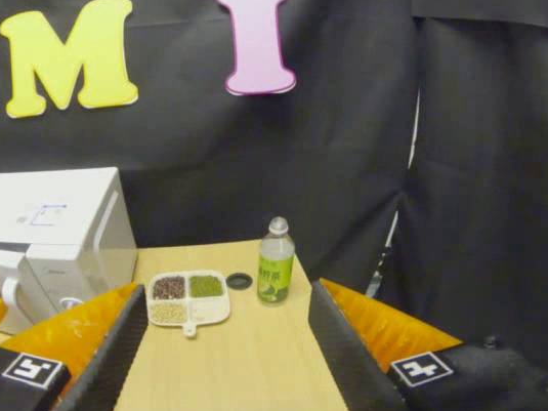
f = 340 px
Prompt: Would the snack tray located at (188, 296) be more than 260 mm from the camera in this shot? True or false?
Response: True.

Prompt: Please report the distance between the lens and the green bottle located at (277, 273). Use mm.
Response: 570 mm.

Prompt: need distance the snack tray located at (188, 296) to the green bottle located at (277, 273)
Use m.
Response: 0.198 m.

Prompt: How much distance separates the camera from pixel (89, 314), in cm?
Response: 11.0 cm.

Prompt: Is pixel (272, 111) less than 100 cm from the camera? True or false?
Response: True.

